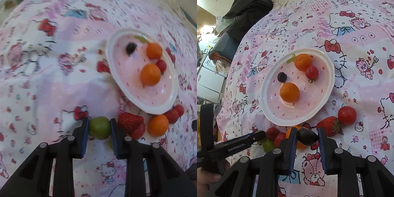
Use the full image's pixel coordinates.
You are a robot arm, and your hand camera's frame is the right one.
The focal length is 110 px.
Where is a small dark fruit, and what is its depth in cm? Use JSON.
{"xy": [282, 77], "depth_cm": 27.6}
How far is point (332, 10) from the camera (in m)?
0.277
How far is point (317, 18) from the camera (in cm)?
30.3
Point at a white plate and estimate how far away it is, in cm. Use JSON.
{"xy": [326, 63], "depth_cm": 22.3}
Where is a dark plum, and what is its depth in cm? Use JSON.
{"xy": [308, 136], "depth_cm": 11.2}
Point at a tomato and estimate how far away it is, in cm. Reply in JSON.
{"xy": [347, 115], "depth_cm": 16.2}
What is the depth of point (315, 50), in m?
0.241
